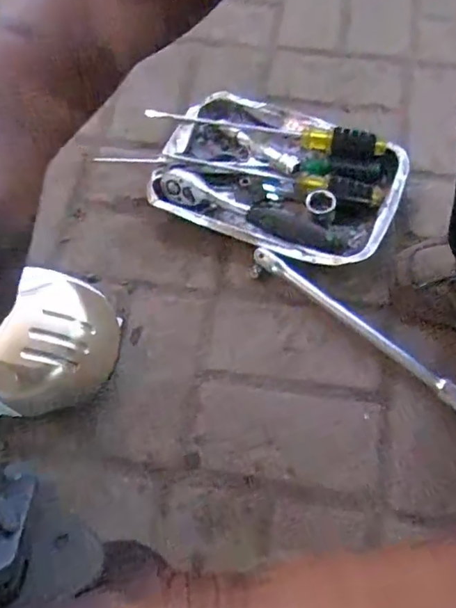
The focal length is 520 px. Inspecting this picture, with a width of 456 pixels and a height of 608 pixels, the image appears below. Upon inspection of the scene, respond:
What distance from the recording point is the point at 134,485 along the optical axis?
541 mm

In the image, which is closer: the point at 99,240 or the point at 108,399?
the point at 108,399

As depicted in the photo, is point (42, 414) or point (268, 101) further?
point (268, 101)

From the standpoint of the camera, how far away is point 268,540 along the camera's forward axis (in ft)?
1.695

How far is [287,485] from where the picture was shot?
1.777 feet

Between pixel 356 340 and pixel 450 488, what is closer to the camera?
pixel 450 488

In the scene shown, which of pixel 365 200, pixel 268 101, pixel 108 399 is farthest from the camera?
pixel 268 101

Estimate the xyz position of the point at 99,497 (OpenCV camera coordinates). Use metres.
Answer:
(-0.127, 0.192, 0.531)

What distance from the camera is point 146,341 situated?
2.044 feet

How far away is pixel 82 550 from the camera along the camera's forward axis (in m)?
0.215

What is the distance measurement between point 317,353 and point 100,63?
0.422 meters

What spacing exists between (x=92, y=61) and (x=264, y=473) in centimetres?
43.4

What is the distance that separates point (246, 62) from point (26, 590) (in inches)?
31.62

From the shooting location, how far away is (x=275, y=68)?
0.780 metres

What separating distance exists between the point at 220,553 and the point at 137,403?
0.176m

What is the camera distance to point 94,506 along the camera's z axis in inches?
20.65

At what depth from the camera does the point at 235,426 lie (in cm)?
57.2

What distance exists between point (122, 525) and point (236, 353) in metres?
0.212

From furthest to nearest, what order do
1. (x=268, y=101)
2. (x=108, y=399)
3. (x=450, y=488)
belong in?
(x=268, y=101) → (x=108, y=399) → (x=450, y=488)

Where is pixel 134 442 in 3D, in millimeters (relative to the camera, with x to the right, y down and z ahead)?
(-100, 148, 565)

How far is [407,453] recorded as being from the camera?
0.545 meters

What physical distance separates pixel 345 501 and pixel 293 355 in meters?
0.162

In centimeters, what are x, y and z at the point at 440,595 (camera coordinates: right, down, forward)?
(10.0, 13.8, 24.7)
